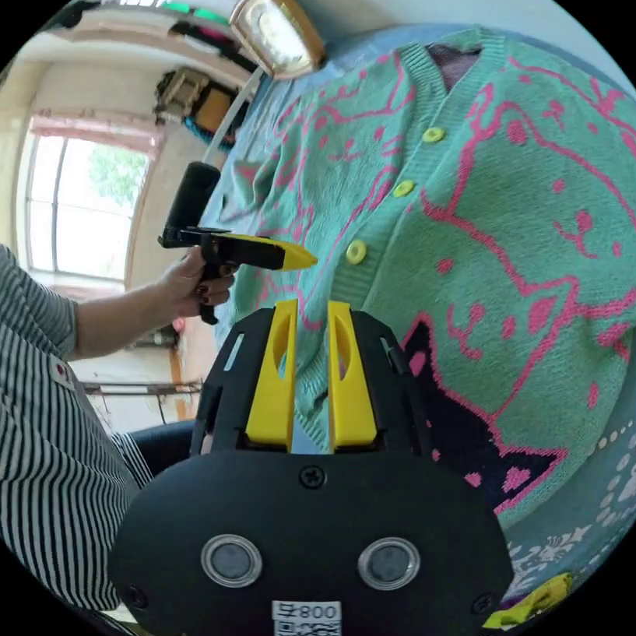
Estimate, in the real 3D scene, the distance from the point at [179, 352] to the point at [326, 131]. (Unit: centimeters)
469.8
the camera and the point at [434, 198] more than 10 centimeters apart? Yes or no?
yes
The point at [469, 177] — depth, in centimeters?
15.8
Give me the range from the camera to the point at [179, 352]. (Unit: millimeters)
3907
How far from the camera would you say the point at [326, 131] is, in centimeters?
32.2
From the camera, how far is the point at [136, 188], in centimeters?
226.4
